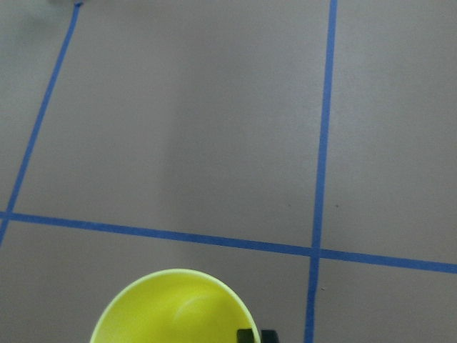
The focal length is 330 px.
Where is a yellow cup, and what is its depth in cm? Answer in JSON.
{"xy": [172, 305], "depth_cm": 20.0}
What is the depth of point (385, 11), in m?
0.463
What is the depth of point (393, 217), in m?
0.376
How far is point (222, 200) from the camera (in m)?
0.405
